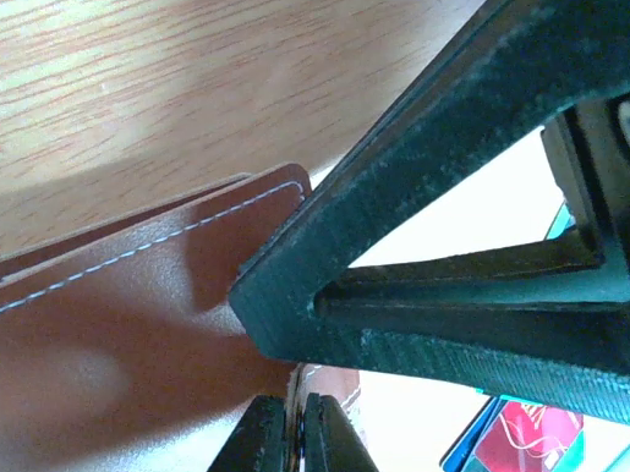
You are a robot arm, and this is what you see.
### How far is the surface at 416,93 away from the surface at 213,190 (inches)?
1.9

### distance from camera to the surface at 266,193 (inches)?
3.7

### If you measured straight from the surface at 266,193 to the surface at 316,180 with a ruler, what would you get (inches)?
0.8

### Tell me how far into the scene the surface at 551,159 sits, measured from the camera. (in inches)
3.5

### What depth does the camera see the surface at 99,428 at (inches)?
3.4

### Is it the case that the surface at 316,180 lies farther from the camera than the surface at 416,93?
Yes.

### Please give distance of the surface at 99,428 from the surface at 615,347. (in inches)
3.4

